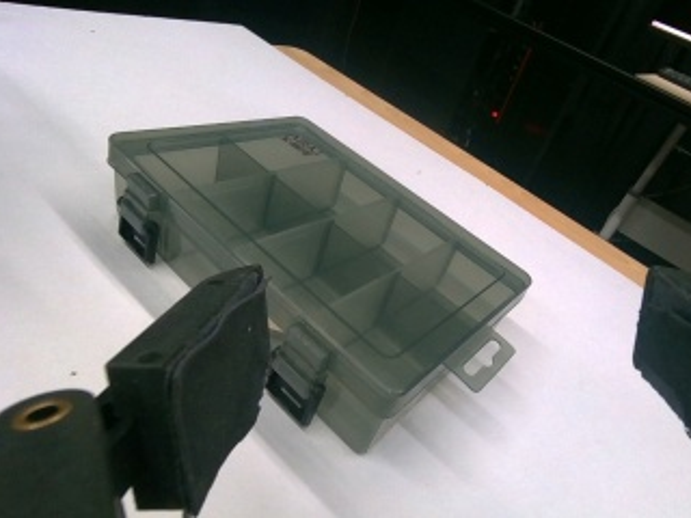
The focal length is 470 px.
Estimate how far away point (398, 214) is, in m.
0.303
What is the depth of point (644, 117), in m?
1.692
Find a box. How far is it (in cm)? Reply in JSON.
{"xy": [322, 253], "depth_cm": 26.3}
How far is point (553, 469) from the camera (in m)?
0.226
